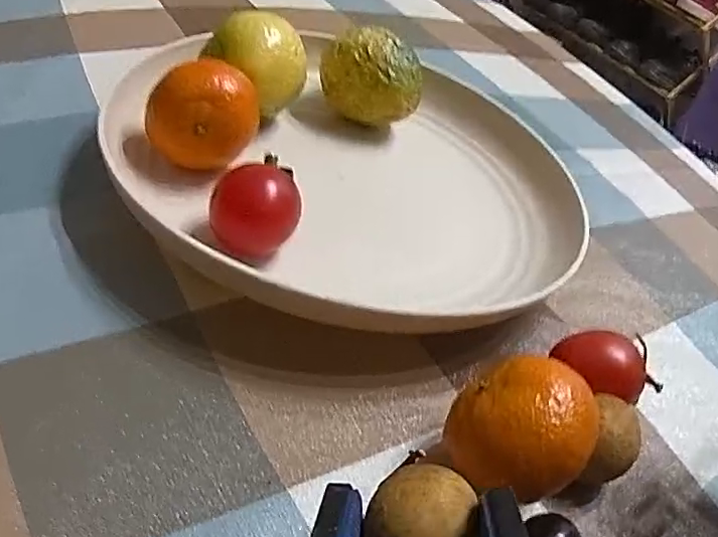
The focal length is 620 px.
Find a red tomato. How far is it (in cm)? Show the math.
Pixel: (253, 201)
Opposite edges: (210, 228), (299, 193)
Size in the image = sqrt((299 - 210)^2 + (228 - 193)^2) = 96 px
Actual size: about 3.0 cm
Depth = focal length * actual size / size in the image = 620 * 3.0 / 96 = 19.4 cm
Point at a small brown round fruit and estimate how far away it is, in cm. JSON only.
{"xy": [421, 523], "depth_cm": 12.2}
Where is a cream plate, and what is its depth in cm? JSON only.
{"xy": [443, 219], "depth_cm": 25.4}
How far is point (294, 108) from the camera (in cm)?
27.5
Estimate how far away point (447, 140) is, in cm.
29.9
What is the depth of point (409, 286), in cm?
21.9
